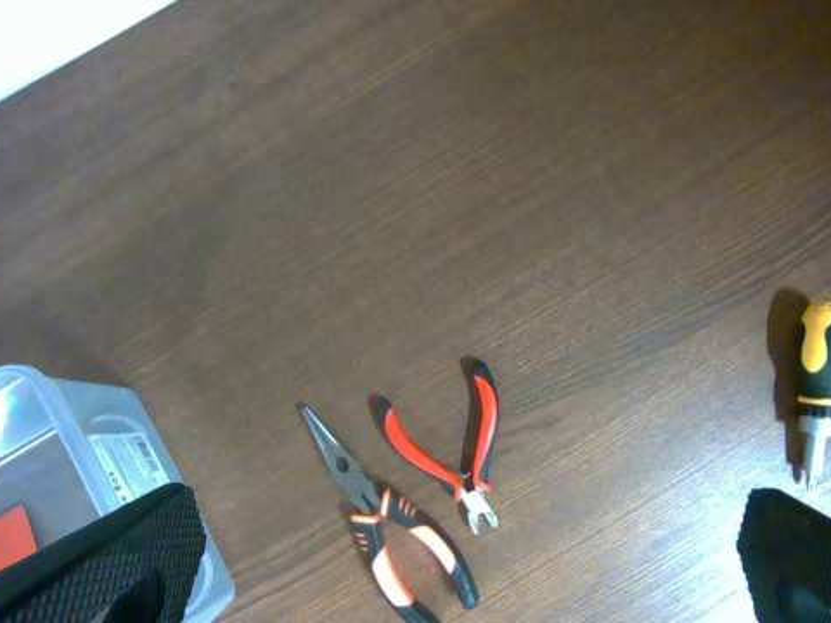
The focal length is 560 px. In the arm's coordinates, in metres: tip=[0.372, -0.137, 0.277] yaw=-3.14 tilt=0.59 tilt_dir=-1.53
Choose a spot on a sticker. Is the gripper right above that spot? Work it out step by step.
Sticker: pixel (125, 457)
Where the gripper would land: (481, 431)
Error right in the picture ≈ -0.204 m
Error up in the picture ≈ -0.014 m
Picture right, in the arm's axes = (cos(yaw), sin(yaw)) = (cos(-3.14), sin(-3.14)) = (-1.000, -0.002)
Picture up, in the arm's axes = (-sin(yaw), cos(yaw)) = (0.002, -1.000)
Move = error right × picture right + error up × picture up = -0.204 × (-1.000, -0.002) + (-0.014) × (0.002, -1.000) = (0.204, 0.014) m
Goal = tip + move = (0.372, -0.137) + (0.204, 0.014) = (0.576, -0.123) m
Distance to move = √(0.204² + 0.014²) = 0.204 m
Lined up (within 0.02 m)? 0.204 ≥ 0.02, so no
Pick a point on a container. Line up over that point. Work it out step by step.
Container: pixel (42, 443)
Where the gripper would land: (481, 431)
Error right in the picture ≈ -0.302 m
Error up in the picture ≈ -0.012 m
Picture right, in the arm's axes = (cos(yaw), sin(yaw)) = (cos(-3.14), sin(-3.14)) = (-1.000, -0.002)
Picture up, in the arm's axes = (-sin(yaw), cos(yaw)) = (0.002, -1.000)
Move = error right × picture right + error up × picture up = -0.302 × (-1.000, -0.002) + (-0.012) × (0.002, -1.000) = (0.302, 0.013) m
Goal = tip + move = (0.372, -0.137) + (0.302, 0.013) = (0.674, -0.124) m
Distance to move = √(0.302² + 0.013²) = 0.302 m
Already lined up (within 0.02 m)? 0.302 ≥ 0.02, so no
